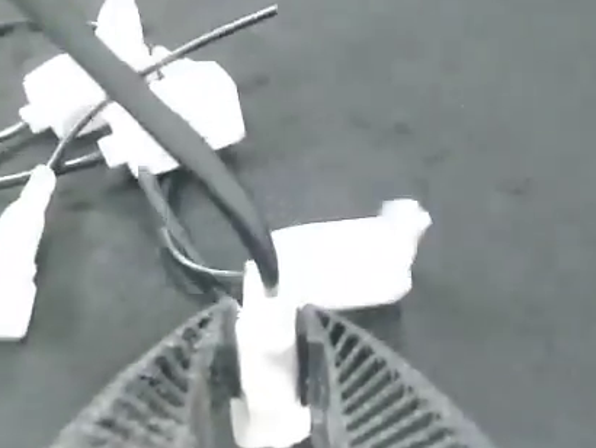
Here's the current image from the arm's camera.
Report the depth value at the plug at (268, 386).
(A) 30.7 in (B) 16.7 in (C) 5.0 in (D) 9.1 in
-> (C) 5.0 in
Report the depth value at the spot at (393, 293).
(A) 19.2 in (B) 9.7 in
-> (B) 9.7 in
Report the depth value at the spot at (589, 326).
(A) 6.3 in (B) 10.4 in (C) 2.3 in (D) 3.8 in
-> (B) 10.4 in
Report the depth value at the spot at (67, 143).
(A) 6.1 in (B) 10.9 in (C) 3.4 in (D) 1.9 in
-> (B) 10.9 in
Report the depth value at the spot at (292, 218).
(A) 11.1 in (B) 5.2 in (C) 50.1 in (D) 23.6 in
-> (A) 11.1 in
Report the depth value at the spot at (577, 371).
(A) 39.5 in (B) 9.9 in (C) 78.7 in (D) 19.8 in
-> (B) 9.9 in
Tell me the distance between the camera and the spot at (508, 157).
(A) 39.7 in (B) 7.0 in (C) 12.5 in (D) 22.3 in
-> (C) 12.5 in
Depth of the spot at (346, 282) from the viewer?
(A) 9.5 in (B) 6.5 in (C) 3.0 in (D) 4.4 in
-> (A) 9.5 in
